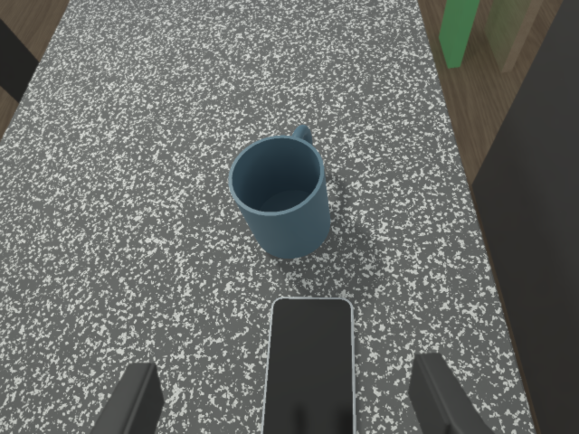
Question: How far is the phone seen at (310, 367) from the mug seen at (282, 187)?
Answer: 17.5 centimetres

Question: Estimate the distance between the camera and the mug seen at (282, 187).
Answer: 38.0 centimetres

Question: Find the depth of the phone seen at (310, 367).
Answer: 29.6 centimetres

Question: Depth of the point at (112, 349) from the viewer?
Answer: 33.7 centimetres

